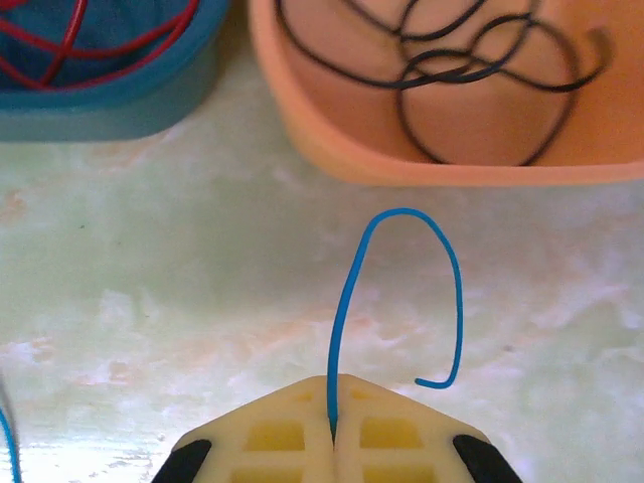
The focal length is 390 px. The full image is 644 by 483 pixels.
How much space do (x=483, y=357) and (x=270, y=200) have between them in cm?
12.4

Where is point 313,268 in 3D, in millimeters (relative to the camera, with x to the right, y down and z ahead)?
(-5, 11, 173)

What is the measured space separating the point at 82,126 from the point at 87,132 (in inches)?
0.51

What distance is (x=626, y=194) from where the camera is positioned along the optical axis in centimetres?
20.4

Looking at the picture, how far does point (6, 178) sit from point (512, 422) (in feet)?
0.81

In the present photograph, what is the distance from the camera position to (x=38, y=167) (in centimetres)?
15.6

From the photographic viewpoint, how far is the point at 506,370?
0.19m

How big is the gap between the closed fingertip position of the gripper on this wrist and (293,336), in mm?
79

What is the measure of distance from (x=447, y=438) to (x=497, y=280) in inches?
5.57

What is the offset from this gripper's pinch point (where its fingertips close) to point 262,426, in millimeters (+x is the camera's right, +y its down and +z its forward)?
(-13, -3, -22)

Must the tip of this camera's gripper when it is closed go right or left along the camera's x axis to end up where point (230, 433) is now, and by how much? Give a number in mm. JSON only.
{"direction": "left", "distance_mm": 18}

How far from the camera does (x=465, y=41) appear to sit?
186 mm

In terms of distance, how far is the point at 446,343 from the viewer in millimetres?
182

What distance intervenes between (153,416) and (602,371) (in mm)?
214

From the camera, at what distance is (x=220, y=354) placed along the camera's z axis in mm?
165

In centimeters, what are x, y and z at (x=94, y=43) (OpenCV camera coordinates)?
(-9.4, -8.1, 15.8)

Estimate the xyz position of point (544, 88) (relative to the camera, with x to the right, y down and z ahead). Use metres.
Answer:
(0.104, -0.073, 0.184)

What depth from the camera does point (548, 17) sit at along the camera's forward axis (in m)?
0.19

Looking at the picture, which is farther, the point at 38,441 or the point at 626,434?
the point at 626,434

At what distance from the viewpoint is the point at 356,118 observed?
174mm

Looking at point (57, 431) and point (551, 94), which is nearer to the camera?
point (57, 431)

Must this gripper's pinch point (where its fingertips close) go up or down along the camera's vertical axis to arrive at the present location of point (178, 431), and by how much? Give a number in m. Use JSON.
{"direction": "down", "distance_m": 0.042}

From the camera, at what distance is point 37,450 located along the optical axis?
151 millimetres
